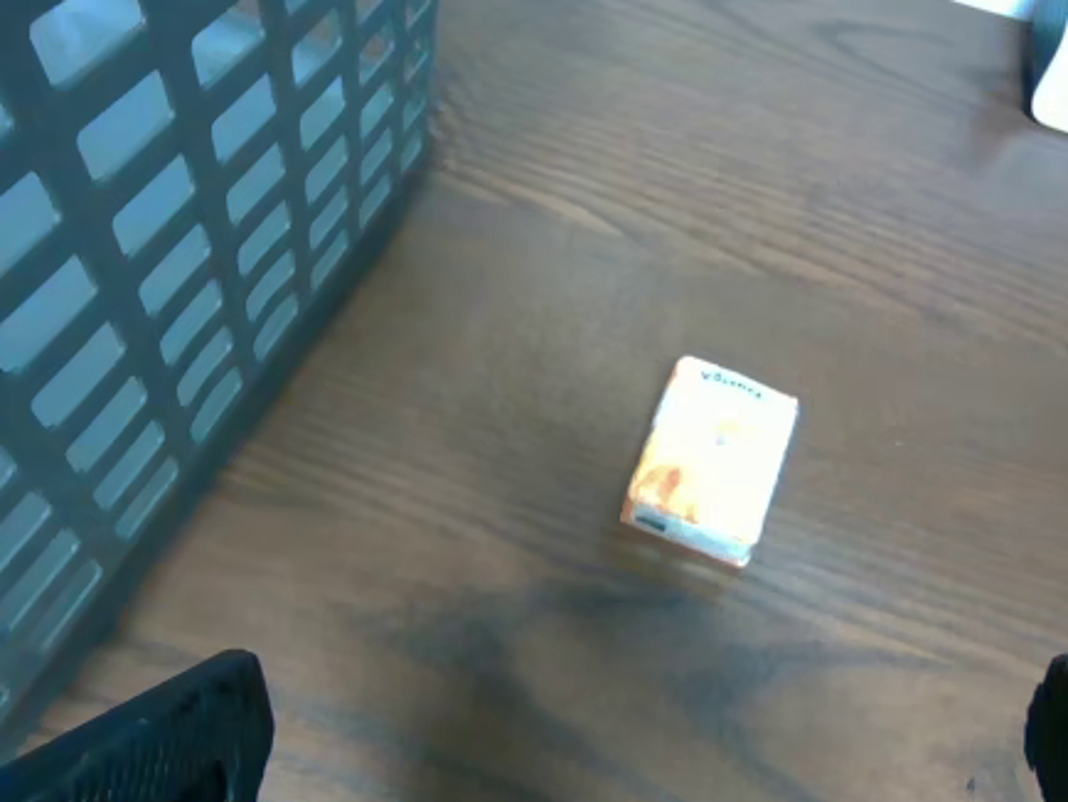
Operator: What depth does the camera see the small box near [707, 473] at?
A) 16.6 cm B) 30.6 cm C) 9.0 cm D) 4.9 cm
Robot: B
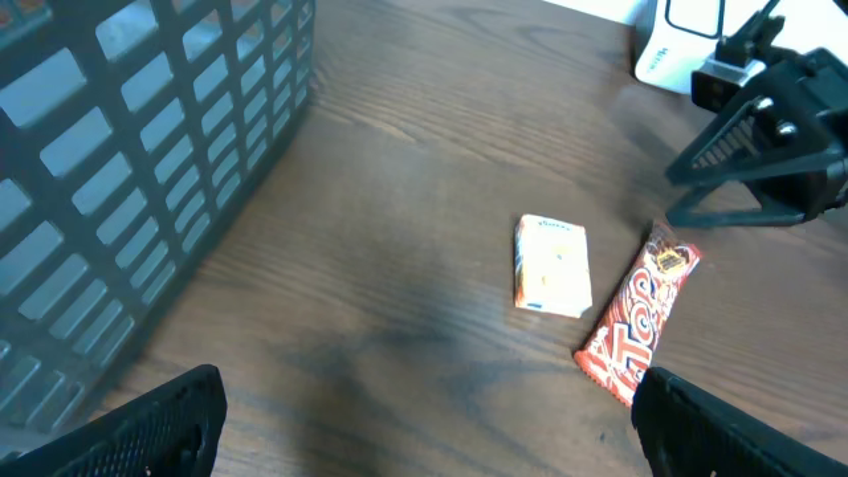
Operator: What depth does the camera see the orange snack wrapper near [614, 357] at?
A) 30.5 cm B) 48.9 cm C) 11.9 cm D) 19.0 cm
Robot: A
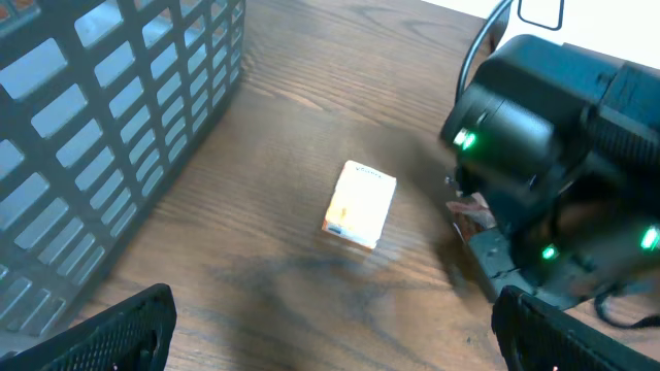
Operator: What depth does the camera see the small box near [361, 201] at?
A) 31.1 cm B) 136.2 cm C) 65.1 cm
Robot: A
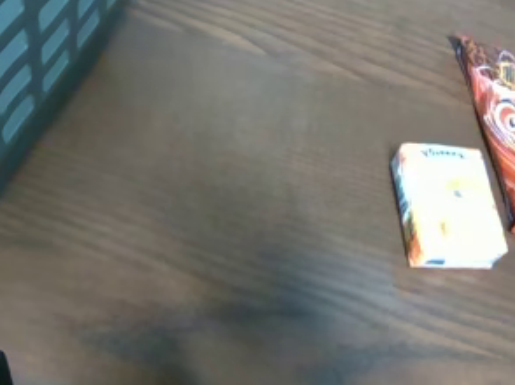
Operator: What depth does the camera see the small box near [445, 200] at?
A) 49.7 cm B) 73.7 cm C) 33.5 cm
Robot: C
